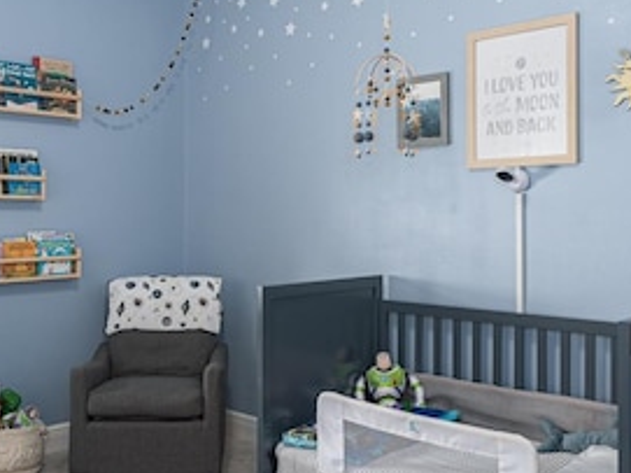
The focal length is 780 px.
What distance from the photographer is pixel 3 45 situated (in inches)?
140

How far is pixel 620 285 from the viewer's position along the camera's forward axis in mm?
2764

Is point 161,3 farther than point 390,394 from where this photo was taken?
Yes

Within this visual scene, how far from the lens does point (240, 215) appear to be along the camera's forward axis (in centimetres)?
407

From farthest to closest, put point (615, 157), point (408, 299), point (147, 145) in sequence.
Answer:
point (147, 145), point (408, 299), point (615, 157)

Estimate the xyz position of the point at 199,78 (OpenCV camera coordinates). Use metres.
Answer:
(-0.65, -0.88, 4.26)

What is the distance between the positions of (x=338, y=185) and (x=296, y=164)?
0.94 feet

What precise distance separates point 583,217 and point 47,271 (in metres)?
2.41

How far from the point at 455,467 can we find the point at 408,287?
941 mm

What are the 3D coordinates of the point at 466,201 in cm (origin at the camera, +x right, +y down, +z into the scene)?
(60, -14, 317)

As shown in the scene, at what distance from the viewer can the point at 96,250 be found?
3.96m

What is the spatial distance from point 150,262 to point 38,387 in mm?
868

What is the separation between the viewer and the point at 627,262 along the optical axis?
9.01 ft

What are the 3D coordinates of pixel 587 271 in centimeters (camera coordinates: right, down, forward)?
(96, 12, 284)

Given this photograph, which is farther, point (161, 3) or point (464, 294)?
point (161, 3)

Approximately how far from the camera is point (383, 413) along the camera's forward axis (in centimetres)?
249

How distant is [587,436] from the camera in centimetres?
268

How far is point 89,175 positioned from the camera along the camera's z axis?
154 inches

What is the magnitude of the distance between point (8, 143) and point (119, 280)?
0.85m

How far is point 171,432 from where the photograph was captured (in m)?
3.23

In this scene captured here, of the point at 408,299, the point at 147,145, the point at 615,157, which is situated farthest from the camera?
the point at 147,145

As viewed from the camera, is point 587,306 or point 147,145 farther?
point 147,145

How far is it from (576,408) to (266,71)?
2145mm
